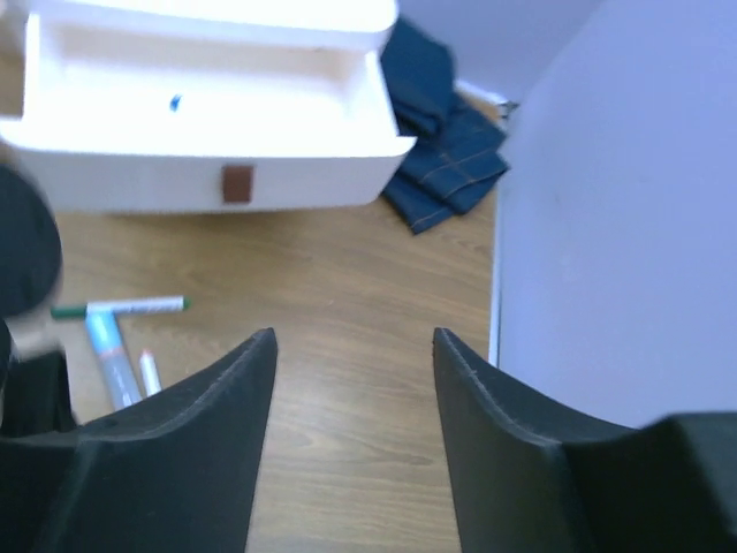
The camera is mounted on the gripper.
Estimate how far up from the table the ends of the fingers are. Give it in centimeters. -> 33.9
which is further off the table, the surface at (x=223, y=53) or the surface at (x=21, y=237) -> surface at (x=21, y=237)
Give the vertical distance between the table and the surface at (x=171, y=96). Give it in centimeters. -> 16.4
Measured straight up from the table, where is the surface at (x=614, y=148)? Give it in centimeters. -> 17.2
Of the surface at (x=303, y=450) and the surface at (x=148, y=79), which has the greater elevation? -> surface at (x=148, y=79)
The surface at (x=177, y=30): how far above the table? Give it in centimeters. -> 23.3
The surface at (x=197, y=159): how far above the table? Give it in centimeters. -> 21.7
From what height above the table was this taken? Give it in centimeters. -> 47.7
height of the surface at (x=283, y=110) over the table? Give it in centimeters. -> 16.2
